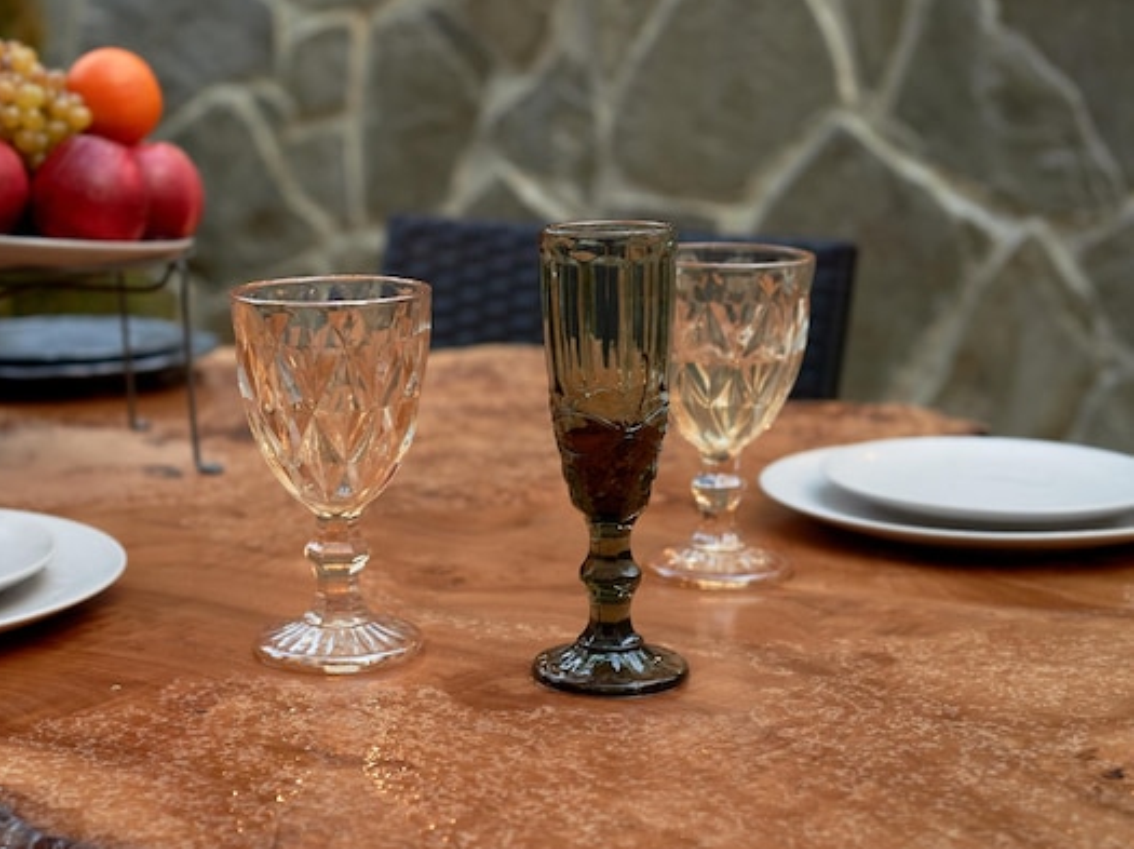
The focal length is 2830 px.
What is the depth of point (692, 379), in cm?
151.8
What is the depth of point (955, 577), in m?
1.513
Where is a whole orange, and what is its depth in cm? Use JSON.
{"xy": [117, 93], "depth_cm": 177.2}
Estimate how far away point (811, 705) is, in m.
1.322
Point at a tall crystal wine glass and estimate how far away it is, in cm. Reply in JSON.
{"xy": [608, 433], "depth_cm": 132.9}
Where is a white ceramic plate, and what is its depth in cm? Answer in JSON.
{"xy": [3, 249], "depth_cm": 170.1}
